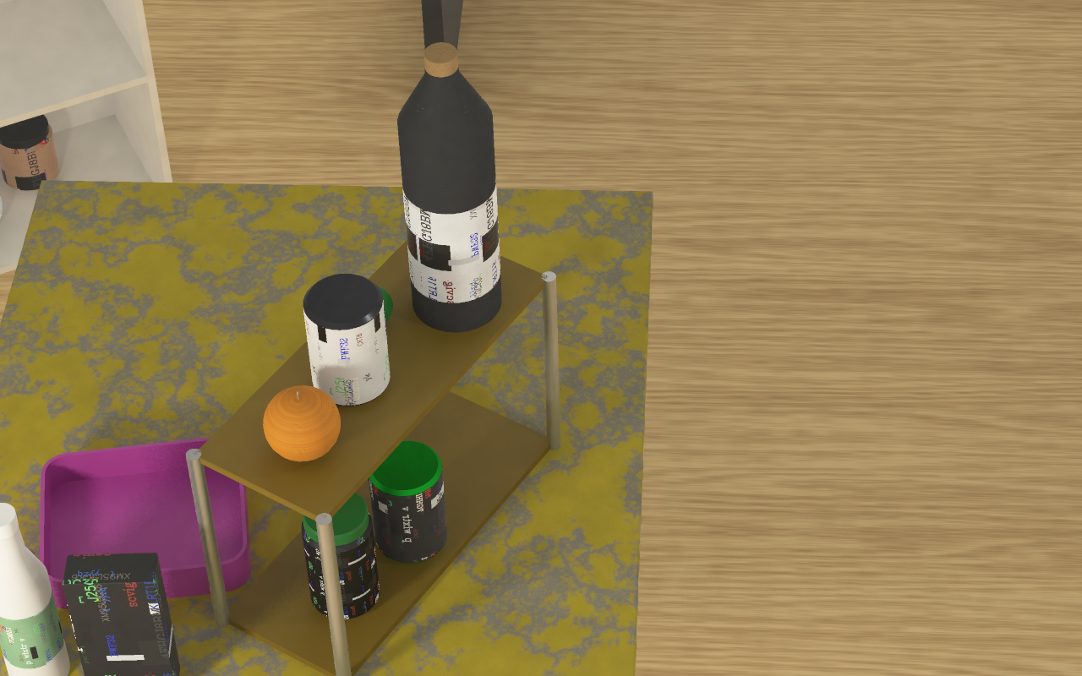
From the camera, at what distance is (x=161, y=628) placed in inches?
96.83

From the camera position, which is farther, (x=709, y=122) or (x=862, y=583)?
(x=709, y=122)

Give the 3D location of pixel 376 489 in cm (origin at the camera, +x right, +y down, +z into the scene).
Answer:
(-16.2, 15.0, 257.1)

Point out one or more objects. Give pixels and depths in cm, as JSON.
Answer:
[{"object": "can", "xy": [347, 338], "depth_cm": 239.6}, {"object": "box", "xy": [120, 614], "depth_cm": 244.4}]

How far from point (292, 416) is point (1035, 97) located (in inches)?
81.98

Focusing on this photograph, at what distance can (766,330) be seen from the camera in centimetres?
378.2

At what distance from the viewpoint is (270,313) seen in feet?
9.55

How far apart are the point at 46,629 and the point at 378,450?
370 millimetres

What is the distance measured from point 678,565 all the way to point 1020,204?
888mm

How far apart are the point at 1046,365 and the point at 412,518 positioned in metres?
1.42

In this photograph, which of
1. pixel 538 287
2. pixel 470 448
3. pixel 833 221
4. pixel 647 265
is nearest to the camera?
pixel 538 287

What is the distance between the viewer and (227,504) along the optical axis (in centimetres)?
270.6

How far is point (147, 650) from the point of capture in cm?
248.3

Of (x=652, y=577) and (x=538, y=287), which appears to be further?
(x=652, y=577)

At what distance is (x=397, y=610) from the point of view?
8.509 ft

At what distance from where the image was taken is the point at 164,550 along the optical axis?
8.740 ft

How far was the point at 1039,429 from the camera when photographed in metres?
3.63

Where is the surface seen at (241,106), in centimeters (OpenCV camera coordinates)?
(-47.9, -37.0, 416.9)
